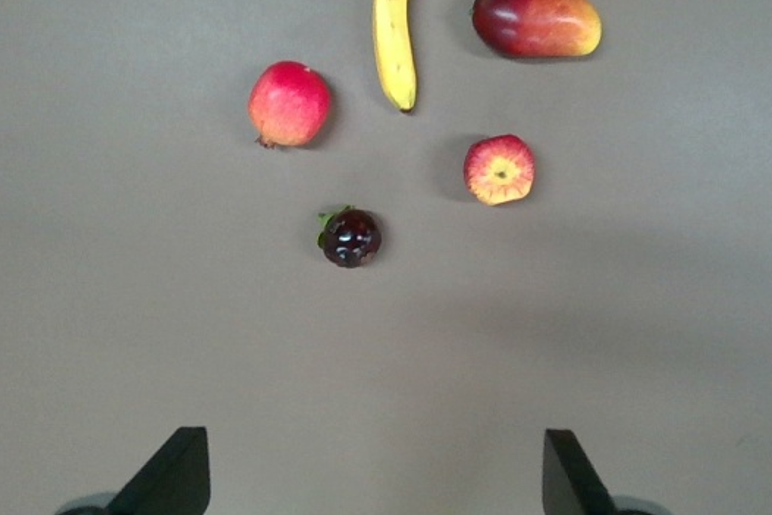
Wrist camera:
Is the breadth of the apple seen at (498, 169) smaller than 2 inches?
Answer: No
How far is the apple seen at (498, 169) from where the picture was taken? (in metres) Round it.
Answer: About 0.54 metres.
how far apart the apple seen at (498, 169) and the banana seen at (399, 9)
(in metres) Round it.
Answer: I get 0.18 metres.
